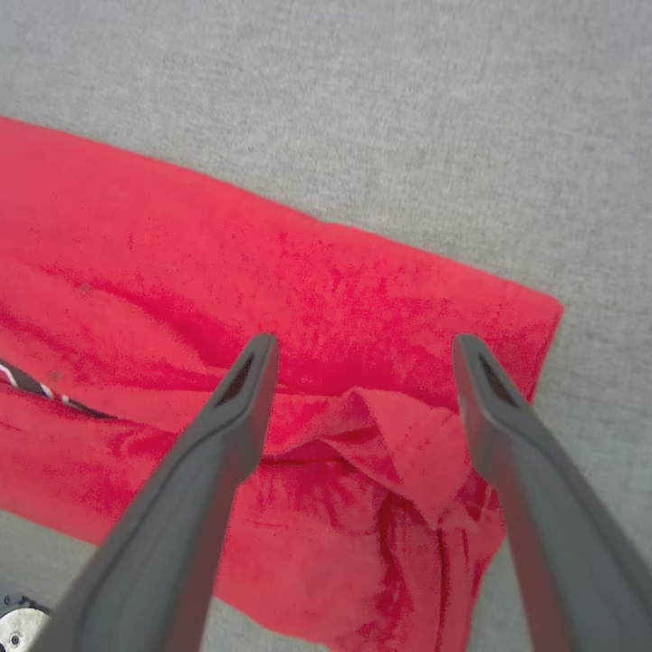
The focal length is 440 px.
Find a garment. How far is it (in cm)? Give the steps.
Location: (17, 254)
Endpoints: (62, 531), (187, 170)
Apparent size = sqrt((187 - 62)**2 + (531 - 170)**2) = 382 px
Actual size ~ 14.6 cm
Distance from the camera = focal length * actual size / apparent size = 440 * 14.6 / 382 = 16.8 cm
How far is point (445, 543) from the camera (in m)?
0.14
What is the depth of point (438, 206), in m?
0.16
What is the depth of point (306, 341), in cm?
15.6
